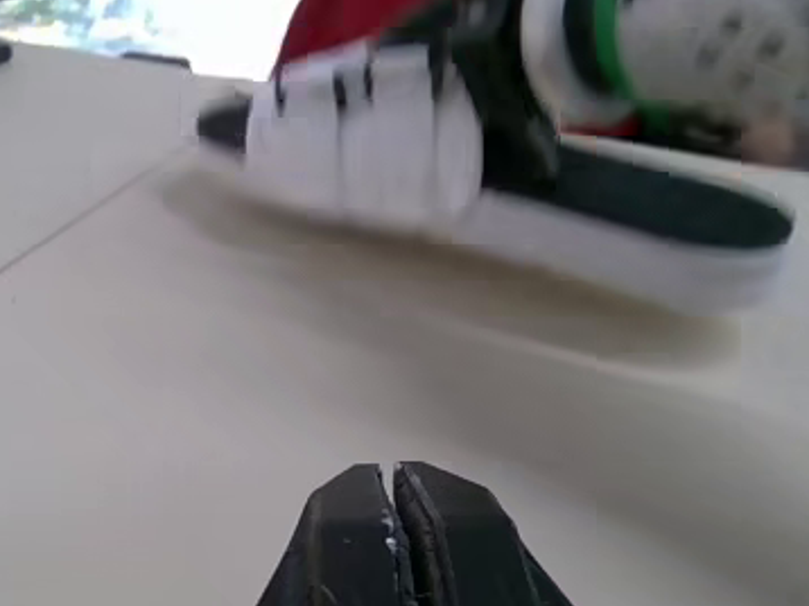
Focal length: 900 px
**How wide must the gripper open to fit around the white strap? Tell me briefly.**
The white strap is approximately 6.9 cm in width.

